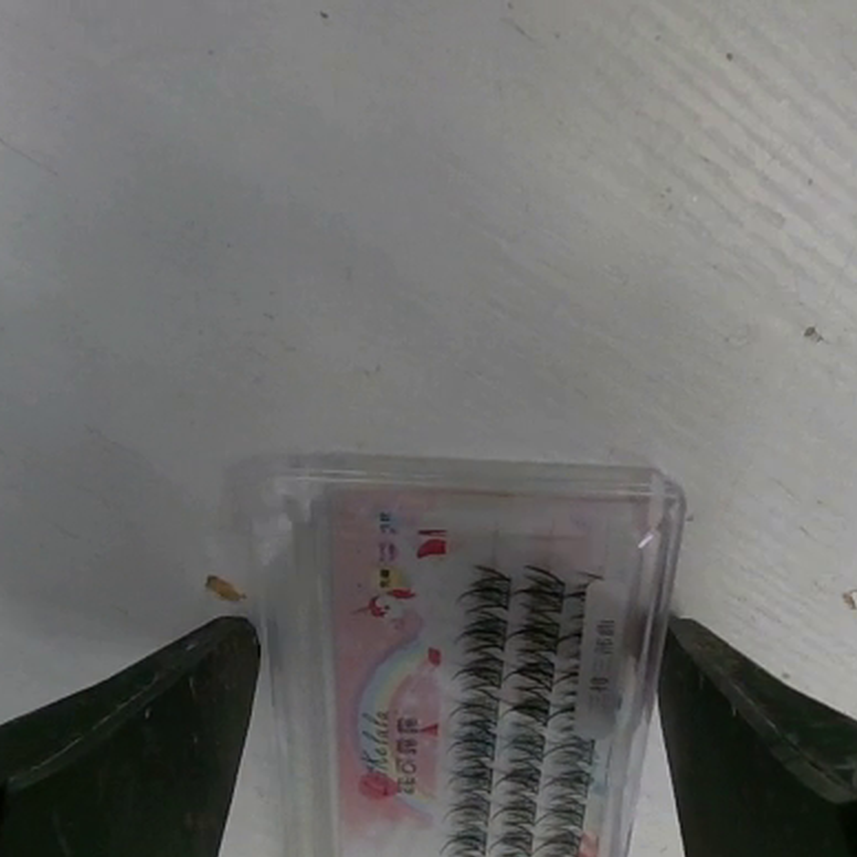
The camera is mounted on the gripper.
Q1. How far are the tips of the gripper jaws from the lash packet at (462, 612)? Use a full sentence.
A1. From the fingertips, the distance to the lash packet at (462, 612) comes to 0.5 centimetres.

